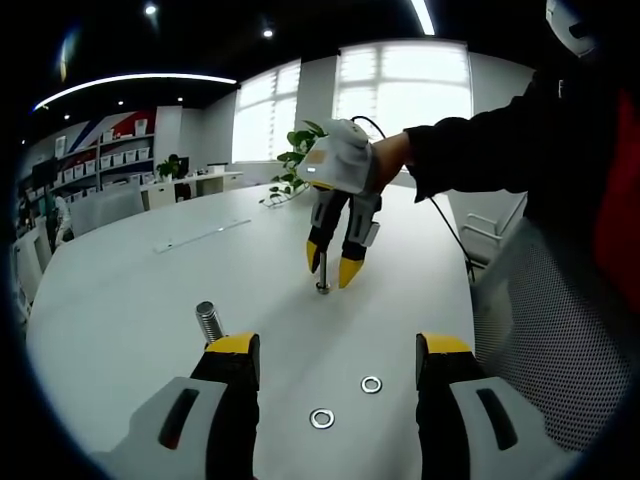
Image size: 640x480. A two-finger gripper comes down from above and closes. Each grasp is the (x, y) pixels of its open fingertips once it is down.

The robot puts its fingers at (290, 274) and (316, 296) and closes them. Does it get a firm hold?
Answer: No

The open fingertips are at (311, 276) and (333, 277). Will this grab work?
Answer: Yes

